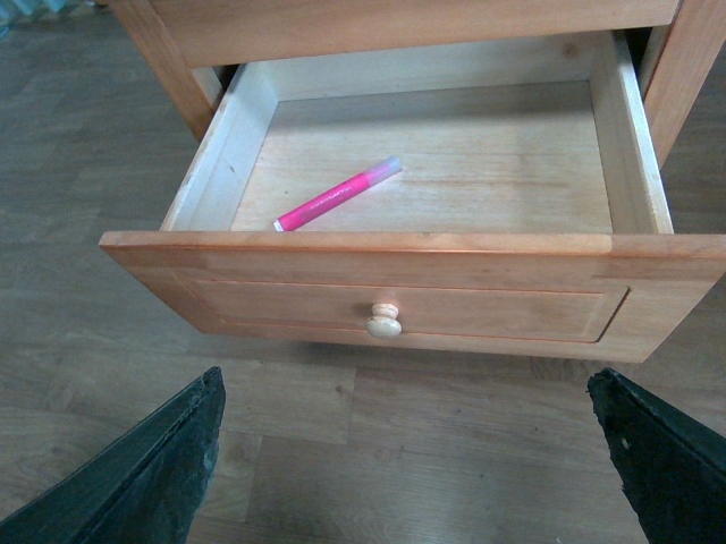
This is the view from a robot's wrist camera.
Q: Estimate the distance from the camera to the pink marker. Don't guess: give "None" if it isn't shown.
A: ~16.4 in
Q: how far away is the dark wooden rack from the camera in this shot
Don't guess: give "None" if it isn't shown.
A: None
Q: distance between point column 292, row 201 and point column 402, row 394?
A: ~12.7 in
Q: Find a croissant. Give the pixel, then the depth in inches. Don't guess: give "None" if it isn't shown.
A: None
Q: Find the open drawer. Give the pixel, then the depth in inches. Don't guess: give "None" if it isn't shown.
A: column 478, row 278, 10.5 in
